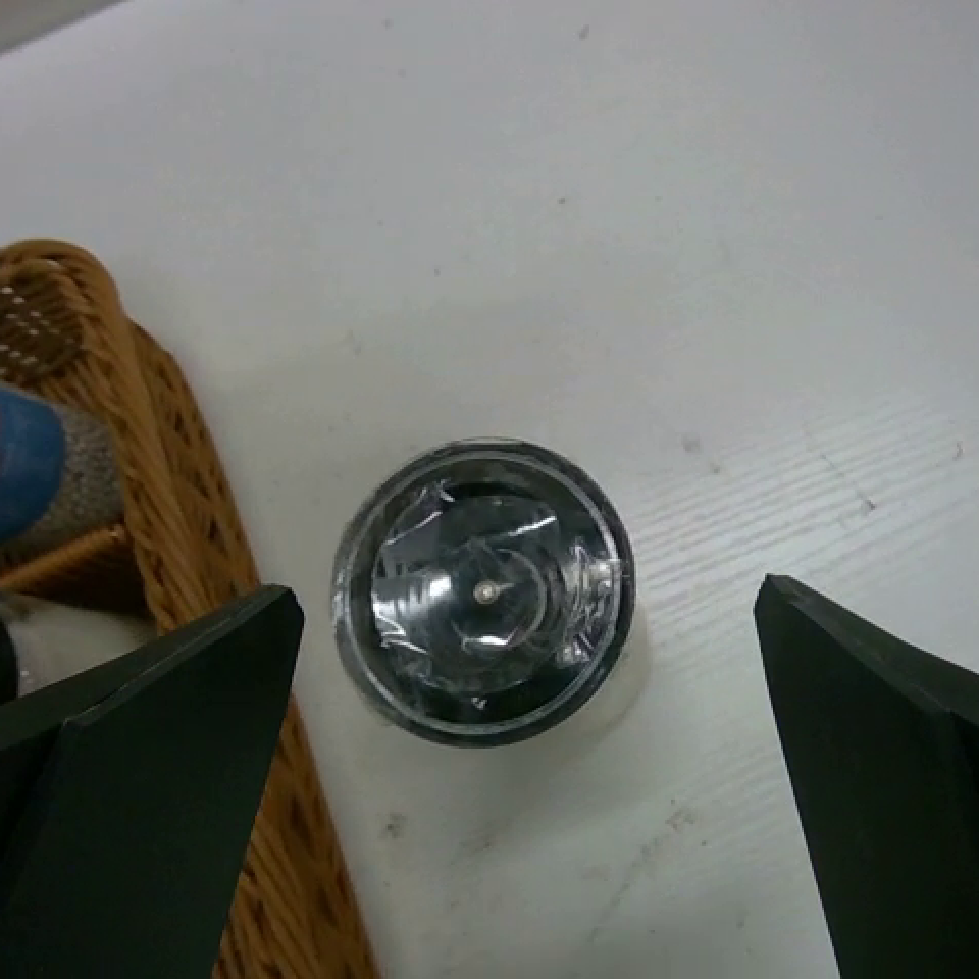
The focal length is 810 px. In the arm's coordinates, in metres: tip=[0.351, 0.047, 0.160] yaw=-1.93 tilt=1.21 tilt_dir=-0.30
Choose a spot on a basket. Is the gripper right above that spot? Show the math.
Basket: at (29, 315)
Going straight down, the gripper lands at: (534, 609)
Offset right in the picture ≈ -0.214 m
Offset up in the picture ≈ 0.140 m
Picture right, in the arm's axes = (cos(yaw), sin(yaw)) = (cos(-1.93), sin(-1.93)) = (-0.352, -0.936)
Picture up, in the arm's axes = (-sin(yaw), cos(yaw)) = (0.936, -0.352)
Move = offset right × picture right + offset up × picture up = -0.214 × (-0.352, -0.936) + 0.140 × (0.936, -0.352) = (0.206, 0.151) m
New position = tip + move = (0.351, 0.047) + (0.206, 0.151) = (0.557, 0.198) m
Distance to move = √(0.206² + 0.151²) = 0.255 m
Lined up (within 0.02 m)? 0.255 ≥ 0.02, so no
